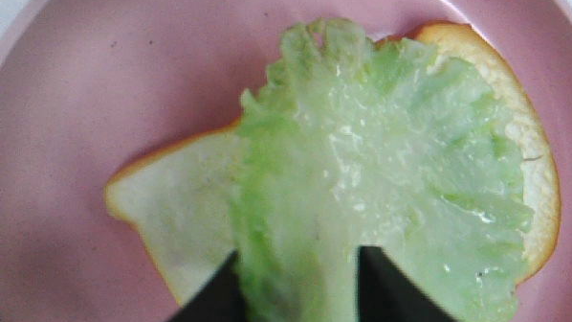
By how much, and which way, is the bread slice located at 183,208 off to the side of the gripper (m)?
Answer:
Something like 0.03m left.
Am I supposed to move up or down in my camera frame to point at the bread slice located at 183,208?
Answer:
Looks like up.
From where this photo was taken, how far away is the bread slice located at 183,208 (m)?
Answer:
It's roughly 0.13m from the lens.
